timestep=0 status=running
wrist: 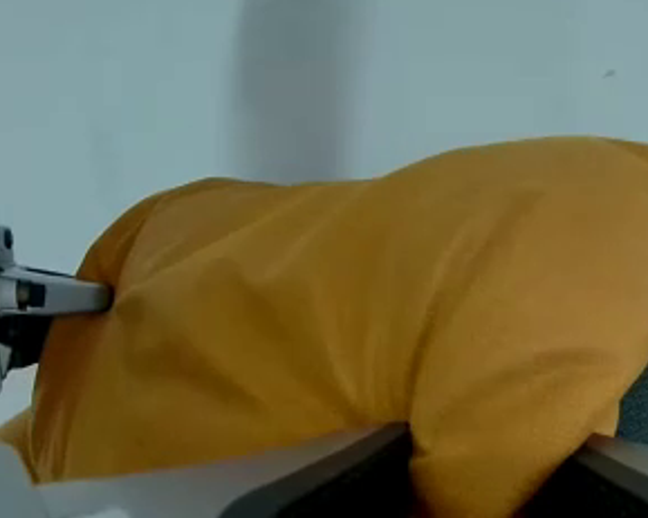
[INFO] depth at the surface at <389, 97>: 31.0 centimetres.
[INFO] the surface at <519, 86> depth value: 22.0 centimetres.
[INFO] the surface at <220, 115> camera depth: 52.4 centimetres.
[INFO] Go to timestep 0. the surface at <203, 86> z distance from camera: 53.9 centimetres.
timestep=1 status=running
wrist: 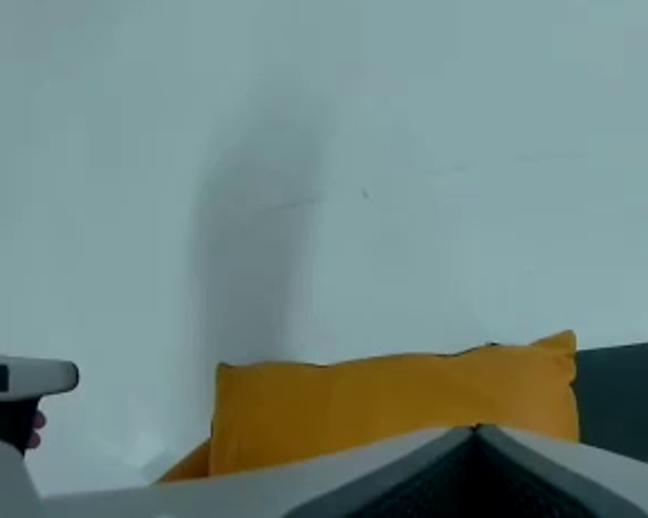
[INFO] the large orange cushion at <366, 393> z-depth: 39.1 centimetres.
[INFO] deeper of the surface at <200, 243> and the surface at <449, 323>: The surface at <200, 243>.
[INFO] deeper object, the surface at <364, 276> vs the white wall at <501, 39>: The surface at <364, 276>.
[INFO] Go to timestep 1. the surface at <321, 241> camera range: 56.7 centimetres.
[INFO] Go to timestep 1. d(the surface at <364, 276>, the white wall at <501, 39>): 40.5 centimetres.
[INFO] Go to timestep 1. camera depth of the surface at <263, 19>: 56.6 centimetres.
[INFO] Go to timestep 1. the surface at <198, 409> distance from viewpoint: 80.7 centimetres.
